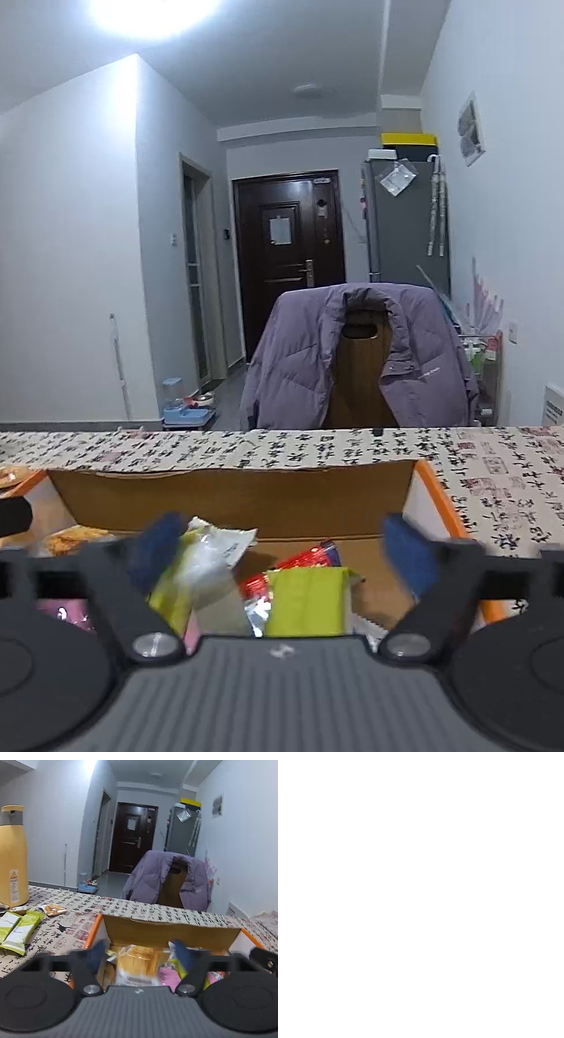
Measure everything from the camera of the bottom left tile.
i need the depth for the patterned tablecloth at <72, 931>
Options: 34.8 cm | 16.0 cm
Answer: 34.8 cm
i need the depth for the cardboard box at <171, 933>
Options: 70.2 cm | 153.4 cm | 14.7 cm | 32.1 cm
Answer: 32.1 cm
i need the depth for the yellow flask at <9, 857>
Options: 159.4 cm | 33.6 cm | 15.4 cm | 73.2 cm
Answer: 33.6 cm
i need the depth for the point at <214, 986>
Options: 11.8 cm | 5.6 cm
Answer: 5.6 cm
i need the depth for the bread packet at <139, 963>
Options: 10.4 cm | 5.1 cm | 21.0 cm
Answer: 21.0 cm
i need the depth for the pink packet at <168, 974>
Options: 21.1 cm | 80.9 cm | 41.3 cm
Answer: 21.1 cm
